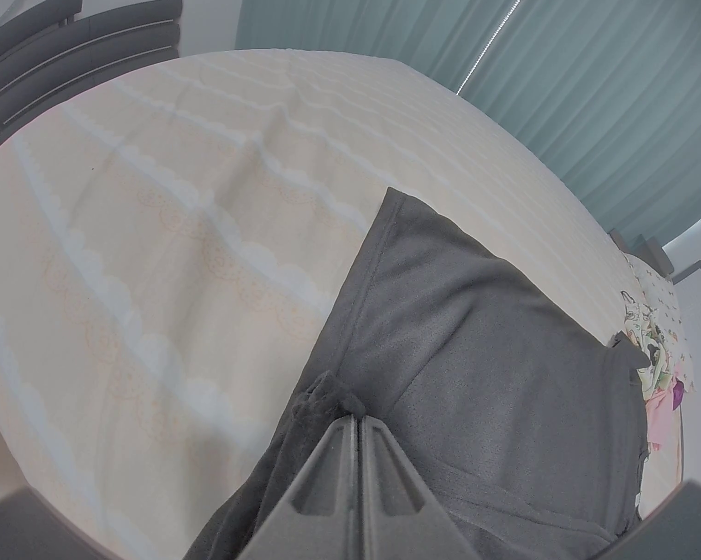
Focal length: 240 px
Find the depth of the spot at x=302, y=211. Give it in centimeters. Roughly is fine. 17 cm
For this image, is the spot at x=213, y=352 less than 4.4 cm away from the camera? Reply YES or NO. NO
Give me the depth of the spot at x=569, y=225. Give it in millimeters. 470 mm
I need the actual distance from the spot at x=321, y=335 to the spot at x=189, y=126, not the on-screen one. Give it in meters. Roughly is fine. 0.23 m
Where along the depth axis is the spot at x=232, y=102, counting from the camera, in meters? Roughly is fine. 0.23 m
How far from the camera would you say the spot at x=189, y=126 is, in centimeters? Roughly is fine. 18 cm
